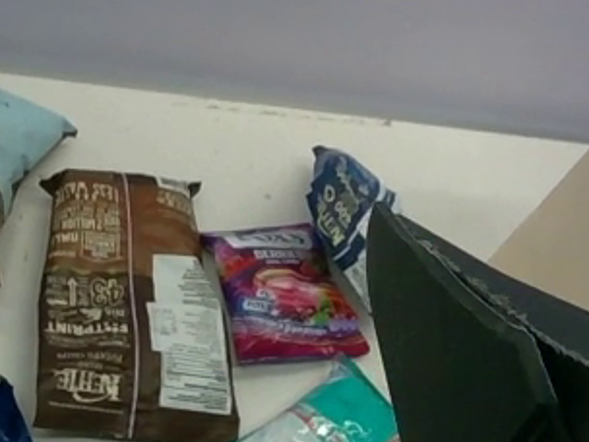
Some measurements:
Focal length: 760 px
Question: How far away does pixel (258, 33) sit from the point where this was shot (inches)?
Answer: About 36.4 in.

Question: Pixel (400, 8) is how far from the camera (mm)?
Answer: About 934 mm.

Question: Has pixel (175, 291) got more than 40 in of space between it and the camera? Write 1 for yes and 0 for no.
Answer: 0

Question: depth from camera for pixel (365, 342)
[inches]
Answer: About 28.6 in.

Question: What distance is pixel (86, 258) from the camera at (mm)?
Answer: About 652 mm.

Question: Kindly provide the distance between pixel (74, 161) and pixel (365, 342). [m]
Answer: About 0.351 m.

